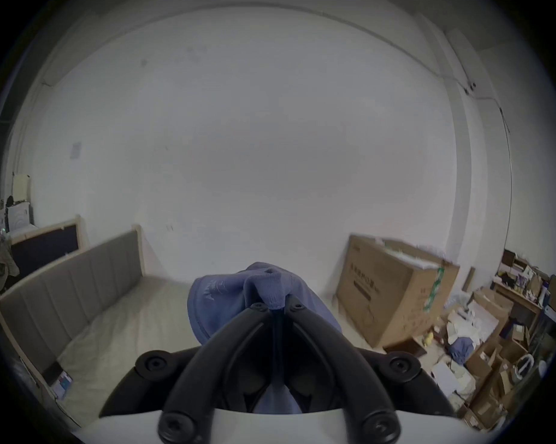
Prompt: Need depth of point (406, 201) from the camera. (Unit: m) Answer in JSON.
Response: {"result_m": 1.141}

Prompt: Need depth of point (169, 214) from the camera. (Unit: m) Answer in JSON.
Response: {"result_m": 0.981}

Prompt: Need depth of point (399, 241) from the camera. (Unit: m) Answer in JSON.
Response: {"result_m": 1.199}

